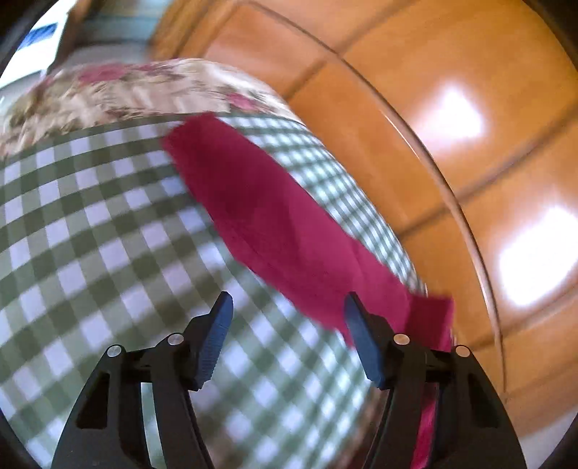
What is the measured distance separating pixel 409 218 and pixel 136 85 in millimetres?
497

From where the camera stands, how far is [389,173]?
0.395 meters

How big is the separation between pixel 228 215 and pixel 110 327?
107mm

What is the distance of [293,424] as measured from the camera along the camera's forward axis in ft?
0.370

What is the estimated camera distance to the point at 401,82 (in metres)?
0.302

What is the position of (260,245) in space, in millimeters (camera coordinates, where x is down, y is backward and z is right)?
(3, -157, -21)

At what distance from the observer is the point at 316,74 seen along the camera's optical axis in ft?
1.233

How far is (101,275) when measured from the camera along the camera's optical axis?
0.087 metres

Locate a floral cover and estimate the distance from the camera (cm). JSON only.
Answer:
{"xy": [126, 90], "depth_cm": 13.3}

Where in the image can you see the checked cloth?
[90,253]

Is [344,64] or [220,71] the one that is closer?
[220,71]

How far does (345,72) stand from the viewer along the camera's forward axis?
0.346 meters

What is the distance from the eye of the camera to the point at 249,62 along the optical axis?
43.2cm

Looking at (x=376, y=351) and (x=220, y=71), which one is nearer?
(x=376, y=351)

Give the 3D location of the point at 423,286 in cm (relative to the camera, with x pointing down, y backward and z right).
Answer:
(9.1, -38.1, 26.8)

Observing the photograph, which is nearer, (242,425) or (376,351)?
(376,351)

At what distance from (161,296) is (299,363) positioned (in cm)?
10.3

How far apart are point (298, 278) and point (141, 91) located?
23.6 centimetres

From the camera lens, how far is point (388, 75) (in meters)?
0.307
